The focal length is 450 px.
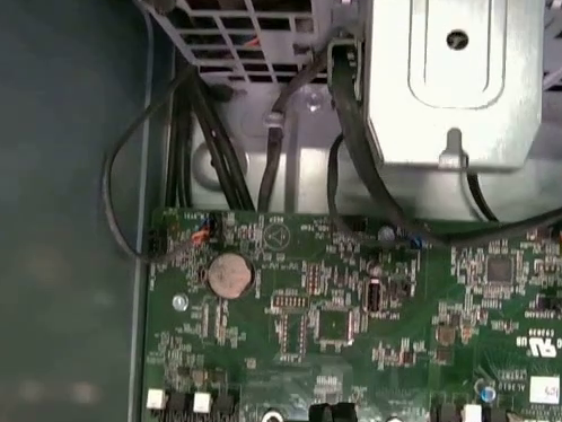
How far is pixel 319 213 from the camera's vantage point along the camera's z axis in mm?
222

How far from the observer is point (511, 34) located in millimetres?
125

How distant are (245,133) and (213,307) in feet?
0.292

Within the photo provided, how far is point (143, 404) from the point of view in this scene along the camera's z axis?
0.208 metres

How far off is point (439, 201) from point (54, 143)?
16.6cm

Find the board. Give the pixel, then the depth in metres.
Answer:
(396, 321), 0.201 metres

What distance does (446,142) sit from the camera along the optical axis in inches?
4.91

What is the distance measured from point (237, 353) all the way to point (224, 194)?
7.9 cm

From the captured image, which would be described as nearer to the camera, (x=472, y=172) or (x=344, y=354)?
(x=472, y=172)

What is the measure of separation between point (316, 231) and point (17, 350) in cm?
12.5

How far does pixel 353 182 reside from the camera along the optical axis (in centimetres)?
22.1

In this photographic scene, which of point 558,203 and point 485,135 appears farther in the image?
point 558,203

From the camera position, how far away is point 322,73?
0.673 feet

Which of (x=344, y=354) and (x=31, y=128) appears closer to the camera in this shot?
(x=31, y=128)

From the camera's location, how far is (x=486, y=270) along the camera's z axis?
19.9cm

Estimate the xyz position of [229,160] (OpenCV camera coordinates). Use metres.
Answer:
(-0.025, -0.025, 0.226)

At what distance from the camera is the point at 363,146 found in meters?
0.137

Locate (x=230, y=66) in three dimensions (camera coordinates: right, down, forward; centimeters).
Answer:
(-2.2, -6.4, 20.4)
